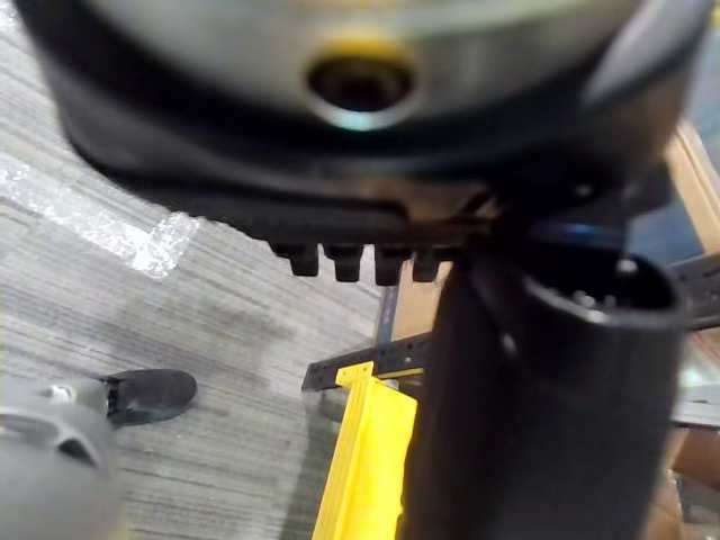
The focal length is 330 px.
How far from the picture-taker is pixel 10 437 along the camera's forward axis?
14.0 cm

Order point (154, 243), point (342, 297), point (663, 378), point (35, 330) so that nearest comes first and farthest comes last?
point (663, 378), point (35, 330), point (154, 243), point (342, 297)

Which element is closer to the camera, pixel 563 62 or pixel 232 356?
pixel 563 62

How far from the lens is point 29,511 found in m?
0.117

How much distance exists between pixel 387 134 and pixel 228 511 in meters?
0.668

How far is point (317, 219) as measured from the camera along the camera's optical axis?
60mm

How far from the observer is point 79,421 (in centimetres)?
19.3

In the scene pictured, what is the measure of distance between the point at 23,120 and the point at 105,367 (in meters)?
0.386

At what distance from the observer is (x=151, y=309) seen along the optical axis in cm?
54.0

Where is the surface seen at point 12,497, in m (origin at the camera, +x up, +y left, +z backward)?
(-0.075, 0.129, -0.115)

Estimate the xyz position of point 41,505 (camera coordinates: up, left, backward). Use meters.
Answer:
(-0.082, 0.126, -0.123)

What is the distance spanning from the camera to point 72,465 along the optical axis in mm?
151

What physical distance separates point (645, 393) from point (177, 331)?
0.629 metres

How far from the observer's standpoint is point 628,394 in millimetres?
39

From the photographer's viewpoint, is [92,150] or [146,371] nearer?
[92,150]

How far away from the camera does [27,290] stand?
0.459 meters

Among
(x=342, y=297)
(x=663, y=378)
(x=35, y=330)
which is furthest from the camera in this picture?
(x=342, y=297)

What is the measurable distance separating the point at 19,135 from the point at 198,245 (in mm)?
282

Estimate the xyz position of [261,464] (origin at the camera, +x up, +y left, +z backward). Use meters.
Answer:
(-0.304, 0.196, -0.586)

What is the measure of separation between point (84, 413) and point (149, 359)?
0.355m

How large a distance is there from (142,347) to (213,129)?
0.597 meters

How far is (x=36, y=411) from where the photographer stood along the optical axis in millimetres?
170
